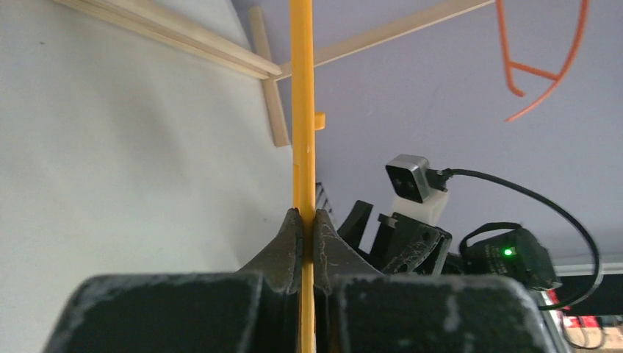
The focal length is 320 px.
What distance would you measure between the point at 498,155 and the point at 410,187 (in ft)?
1.346

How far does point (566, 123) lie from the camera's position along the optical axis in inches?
21.66

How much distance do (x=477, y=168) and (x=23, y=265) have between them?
0.681 meters

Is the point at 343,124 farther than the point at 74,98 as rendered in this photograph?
Yes

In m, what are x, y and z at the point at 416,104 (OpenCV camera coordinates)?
(0.198, -0.140, 0.604)

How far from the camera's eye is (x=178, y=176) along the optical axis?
0.368m

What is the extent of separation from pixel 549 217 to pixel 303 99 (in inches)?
28.42

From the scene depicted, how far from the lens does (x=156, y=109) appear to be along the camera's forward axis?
358 mm

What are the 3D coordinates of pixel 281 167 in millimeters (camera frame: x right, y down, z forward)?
(-61, -20, 600)

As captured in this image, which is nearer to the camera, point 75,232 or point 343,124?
point 75,232

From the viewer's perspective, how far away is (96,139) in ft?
0.946

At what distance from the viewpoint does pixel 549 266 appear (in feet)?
0.923

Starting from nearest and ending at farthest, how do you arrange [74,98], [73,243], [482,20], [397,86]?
1. [73,243]
2. [74,98]
3. [482,20]
4. [397,86]

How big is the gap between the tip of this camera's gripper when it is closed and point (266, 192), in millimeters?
395

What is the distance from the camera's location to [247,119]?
52.4 cm

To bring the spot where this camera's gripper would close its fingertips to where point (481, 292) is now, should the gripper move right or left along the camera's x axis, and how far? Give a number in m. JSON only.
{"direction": "right", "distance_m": 0.019}

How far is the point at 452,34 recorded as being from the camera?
53.3 cm

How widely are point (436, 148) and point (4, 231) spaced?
63.0 centimetres

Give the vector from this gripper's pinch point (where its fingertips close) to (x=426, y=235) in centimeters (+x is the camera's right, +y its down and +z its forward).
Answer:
(9.7, 3.1, 11.7)

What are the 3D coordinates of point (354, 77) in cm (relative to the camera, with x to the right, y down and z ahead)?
(8.0, -19.4, 61.0)

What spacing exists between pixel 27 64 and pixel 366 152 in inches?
21.74

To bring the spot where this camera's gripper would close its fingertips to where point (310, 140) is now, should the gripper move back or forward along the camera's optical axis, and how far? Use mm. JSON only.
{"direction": "back", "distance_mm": 31}

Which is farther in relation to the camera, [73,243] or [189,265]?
[189,265]

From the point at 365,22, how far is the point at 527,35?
26.4 cm

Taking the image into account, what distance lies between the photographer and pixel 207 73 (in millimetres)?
451

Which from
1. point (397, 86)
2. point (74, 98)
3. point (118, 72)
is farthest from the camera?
point (397, 86)

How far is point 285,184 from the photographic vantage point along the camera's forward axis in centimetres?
60.4
